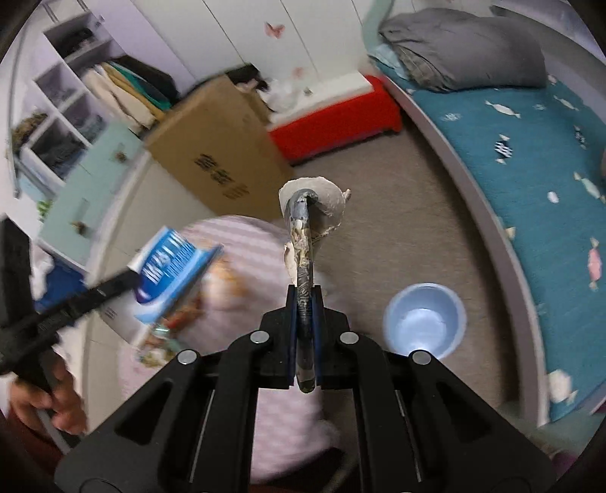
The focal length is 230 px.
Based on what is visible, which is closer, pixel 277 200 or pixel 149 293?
pixel 149 293

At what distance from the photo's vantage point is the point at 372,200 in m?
1.21

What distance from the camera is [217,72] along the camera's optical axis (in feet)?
4.01

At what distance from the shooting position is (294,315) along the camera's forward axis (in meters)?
0.10

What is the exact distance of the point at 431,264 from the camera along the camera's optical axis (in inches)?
35.76

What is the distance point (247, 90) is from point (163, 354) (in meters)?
1.31

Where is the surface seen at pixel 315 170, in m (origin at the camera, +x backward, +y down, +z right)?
(-1.505, -0.415, 0.064)

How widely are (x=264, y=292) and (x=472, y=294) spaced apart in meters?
0.87

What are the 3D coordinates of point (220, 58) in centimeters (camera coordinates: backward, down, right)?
(-113.9, -115.3, -56.0)

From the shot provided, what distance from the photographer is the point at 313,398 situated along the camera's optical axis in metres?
0.24

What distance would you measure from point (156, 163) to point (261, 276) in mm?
1029

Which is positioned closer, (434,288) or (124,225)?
(434,288)

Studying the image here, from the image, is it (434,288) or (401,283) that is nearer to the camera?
(434,288)

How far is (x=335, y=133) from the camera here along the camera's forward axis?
134.0 cm

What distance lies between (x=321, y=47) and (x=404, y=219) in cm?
119.1

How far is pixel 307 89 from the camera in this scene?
1.36 metres

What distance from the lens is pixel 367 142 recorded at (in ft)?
4.73

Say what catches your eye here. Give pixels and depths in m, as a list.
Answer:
- wrapper [303,243]: 0.111 m
- light blue bucket [424,319]: 0.774 m
